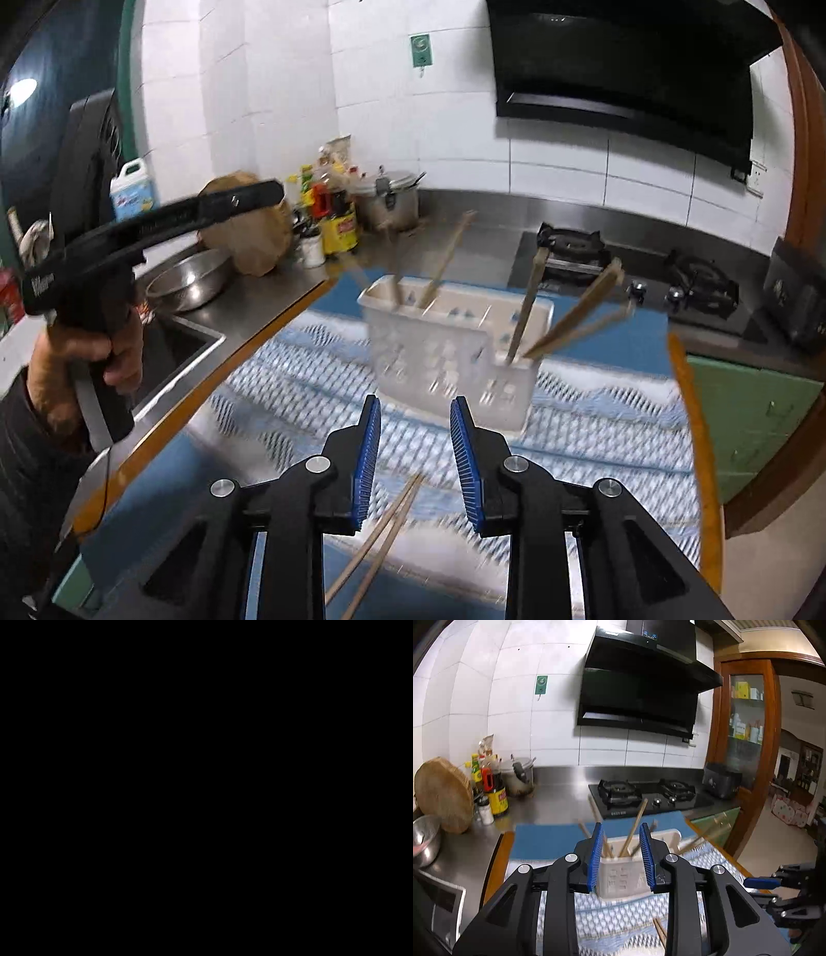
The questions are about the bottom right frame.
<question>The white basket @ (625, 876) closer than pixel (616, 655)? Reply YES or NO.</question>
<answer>YES.</answer>
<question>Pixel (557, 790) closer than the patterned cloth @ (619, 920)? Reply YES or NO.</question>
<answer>NO.</answer>
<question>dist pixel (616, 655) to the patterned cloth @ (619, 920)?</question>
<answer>106.8 cm.</answer>
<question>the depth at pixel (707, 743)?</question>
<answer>134.8 cm.</answer>
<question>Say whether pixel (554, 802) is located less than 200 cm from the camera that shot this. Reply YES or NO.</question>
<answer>YES.</answer>
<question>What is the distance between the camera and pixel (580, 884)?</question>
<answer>6.3 cm.</answer>
